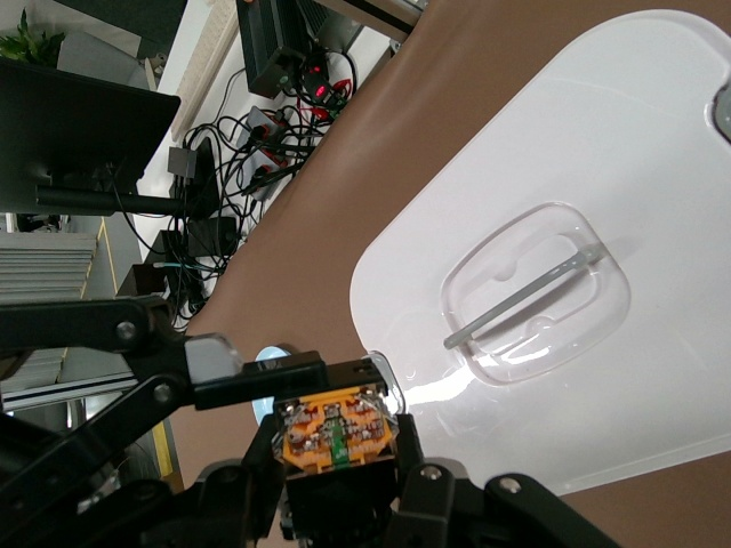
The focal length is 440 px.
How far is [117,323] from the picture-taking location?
13.0 cm

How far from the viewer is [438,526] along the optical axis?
8.8cm

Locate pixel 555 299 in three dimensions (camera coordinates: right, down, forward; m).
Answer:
(0.119, 0.015, 0.280)

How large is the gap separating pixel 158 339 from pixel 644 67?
0.275 m

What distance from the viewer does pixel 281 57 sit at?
2.311ft

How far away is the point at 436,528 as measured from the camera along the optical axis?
0.087 m

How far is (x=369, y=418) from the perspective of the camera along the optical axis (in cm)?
13.2

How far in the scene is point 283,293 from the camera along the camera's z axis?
785mm

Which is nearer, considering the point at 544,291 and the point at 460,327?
the point at 544,291

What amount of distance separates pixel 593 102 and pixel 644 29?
4.2 cm

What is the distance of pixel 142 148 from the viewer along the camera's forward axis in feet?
2.918

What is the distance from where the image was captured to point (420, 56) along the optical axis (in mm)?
531

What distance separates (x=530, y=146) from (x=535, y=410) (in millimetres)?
175

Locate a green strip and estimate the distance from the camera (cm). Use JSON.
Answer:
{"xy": [339, 432], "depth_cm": 12.9}

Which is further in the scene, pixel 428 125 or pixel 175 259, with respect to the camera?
pixel 175 259

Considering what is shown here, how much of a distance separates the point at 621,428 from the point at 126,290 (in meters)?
1.230

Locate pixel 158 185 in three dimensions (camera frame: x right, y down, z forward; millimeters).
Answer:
(-595, -256, 1247)
